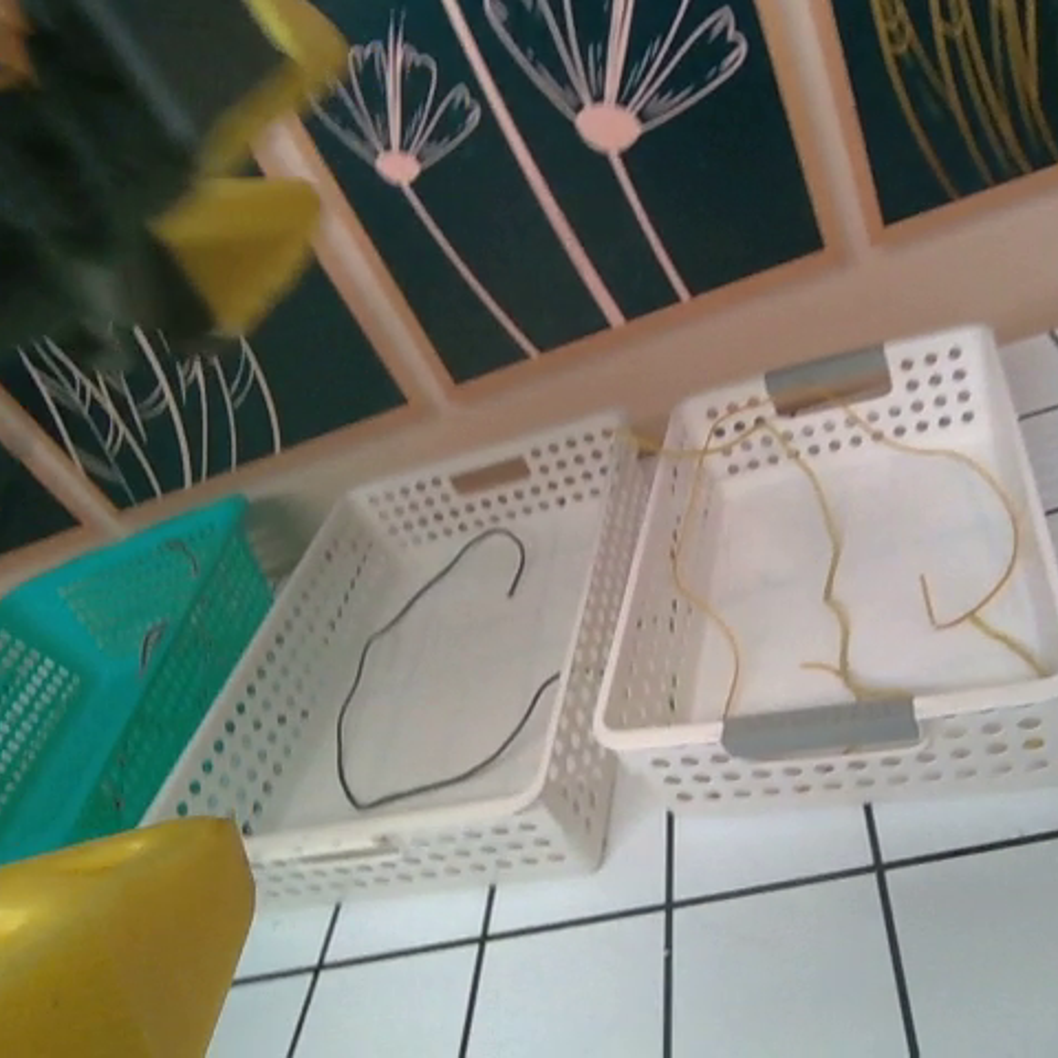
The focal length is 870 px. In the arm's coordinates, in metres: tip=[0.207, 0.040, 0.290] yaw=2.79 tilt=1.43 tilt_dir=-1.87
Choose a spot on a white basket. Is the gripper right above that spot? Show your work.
White basket: at (979, 721)
Where the gripper would land: below the image
Gap right in the image: about 0.052 m
Gap up in the image: about 0.187 m
Image right, in the arm's axes = (cos(yaw), sin(yaw)) = (cos(2.79), sin(2.79)) = (-0.939, 0.344)
Image up, in the arm's axes = (-sin(yaw), cos(yaw)) = (-0.344, -0.939)
Move = gap right * image right + gap up * image up = 0.052 * (-0.939, 0.344) + 0.187 * (-0.344, -0.939) = (-0.113, -0.158) m
New position = tip + move = (0.207, 0.040) + (-0.113, -0.158) = (0.094, -0.118) m
Length of the move = sqrt((-0.113)^2 + (-0.158)^2) = 0.194 m
Lined up (within 0.02 m)? 0.194 >= 0.02, so no
